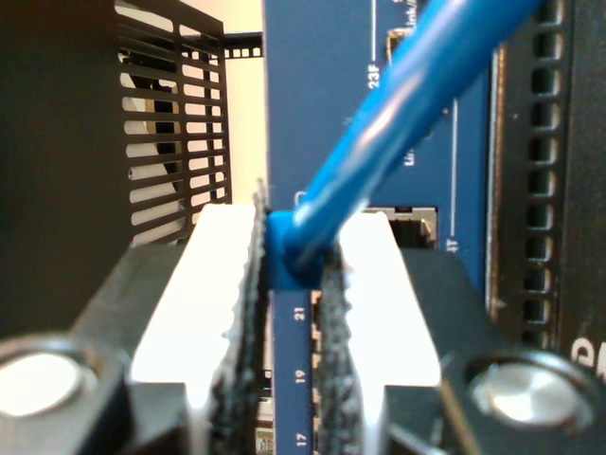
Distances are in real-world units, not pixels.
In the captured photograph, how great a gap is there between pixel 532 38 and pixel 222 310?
0.067 m

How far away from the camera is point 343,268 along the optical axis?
89 millimetres

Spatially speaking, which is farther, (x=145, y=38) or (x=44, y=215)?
(x=145, y=38)

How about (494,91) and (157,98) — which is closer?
(494,91)

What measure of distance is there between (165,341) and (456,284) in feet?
0.136

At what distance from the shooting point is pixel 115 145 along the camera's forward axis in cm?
34.1

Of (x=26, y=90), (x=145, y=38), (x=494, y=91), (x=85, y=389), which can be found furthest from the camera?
(x=145, y=38)

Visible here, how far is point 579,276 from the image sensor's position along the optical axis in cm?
10.1

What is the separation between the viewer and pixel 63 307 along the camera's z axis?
0.981ft

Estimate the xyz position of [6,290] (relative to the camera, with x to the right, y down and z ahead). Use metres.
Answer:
(-0.135, 0.029, 0.258)

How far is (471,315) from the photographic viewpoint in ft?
0.252

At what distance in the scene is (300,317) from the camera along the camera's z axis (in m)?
0.128

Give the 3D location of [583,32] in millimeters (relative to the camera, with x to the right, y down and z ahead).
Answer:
(44, -31, 93)

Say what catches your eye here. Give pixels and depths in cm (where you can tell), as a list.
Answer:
- blue network switch [285,95]: 11.6 cm
- cable [398,124]

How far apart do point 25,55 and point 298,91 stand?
20.1cm

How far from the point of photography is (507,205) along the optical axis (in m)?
0.102

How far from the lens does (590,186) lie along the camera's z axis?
9.7cm

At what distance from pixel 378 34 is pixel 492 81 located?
23 mm
